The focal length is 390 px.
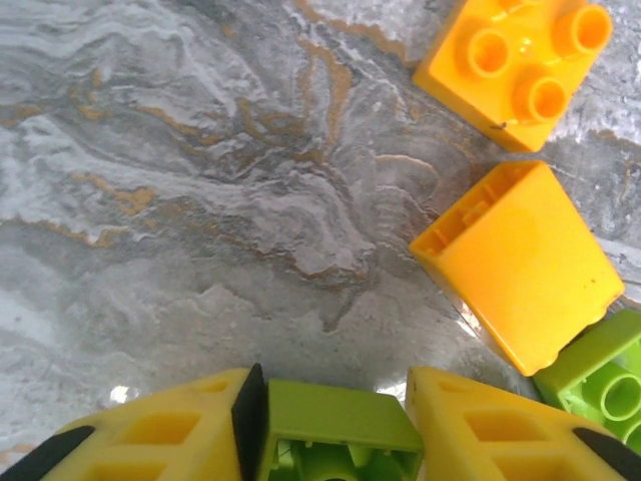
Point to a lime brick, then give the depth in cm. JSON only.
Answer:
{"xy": [336, 413], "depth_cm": 8.0}

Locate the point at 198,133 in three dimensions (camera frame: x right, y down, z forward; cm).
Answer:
(-2.7, -2.3, 8.2)

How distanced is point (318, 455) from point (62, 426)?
60 mm

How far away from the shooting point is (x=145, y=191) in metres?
0.082

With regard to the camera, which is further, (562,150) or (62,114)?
(562,150)

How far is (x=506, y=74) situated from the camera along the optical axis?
0.082 m

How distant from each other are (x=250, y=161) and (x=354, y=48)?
0.033 meters

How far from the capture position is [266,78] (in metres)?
0.083

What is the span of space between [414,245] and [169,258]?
56mm

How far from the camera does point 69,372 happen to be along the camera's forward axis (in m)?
0.086

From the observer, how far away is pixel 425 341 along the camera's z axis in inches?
3.95

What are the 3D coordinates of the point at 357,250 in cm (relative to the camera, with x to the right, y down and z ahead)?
(0.7, 0.2, 9.3)

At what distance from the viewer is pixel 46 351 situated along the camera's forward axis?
85mm

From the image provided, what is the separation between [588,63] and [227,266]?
9.1cm

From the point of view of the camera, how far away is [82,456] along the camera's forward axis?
0.055 metres

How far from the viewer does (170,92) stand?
80 millimetres
